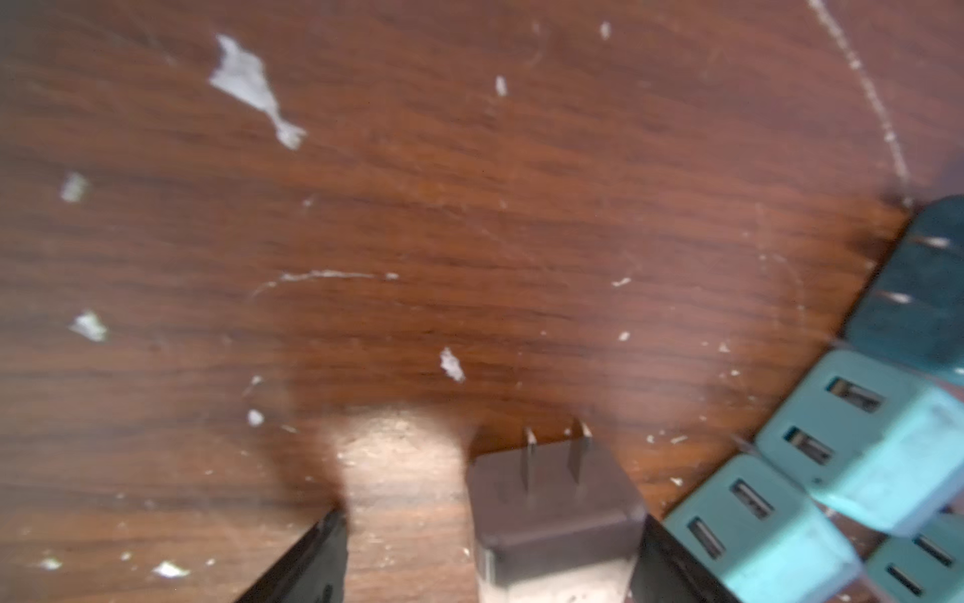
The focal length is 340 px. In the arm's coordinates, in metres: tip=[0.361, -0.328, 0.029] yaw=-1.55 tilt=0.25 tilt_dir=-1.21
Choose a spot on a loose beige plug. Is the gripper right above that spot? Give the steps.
Loose beige plug: pixel (553, 501)
Where the gripper would land: (482, 505)
Error right in the image ≈ 0.014 m
Error up in the image ≈ 0.014 m
Image right, in the arm's axes = (cos(yaw), sin(yaw)) = (cos(-1.55), sin(-1.55)) = (0.021, -1.000)
Image up, in the arm's axes = (-sin(yaw), cos(yaw)) = (1.000, 0.021)
Move = error right × image right + error up × image up = 0.014 × (0.021, -1.000) + 0.014 × (1.000, 0.021) = (0.014, -0.014) m
New position = tip + move = (0.361, -0.328) + (0.014, -0.014) = (0.375, -0.342) m
Length of the move = √(0.014² + (-0.014)²) = 0.01980 m
Lined up (within 0.02 m)? 0.01980 < 0.02, so yes
